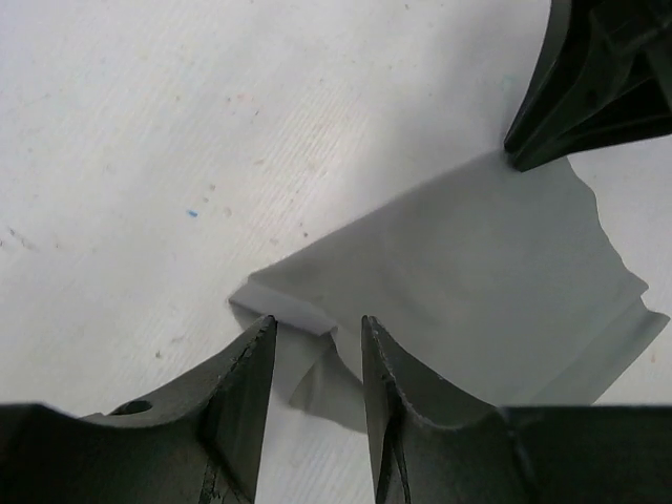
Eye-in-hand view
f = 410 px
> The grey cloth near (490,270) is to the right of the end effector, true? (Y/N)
Y
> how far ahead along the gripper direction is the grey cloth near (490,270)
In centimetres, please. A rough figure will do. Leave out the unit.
8
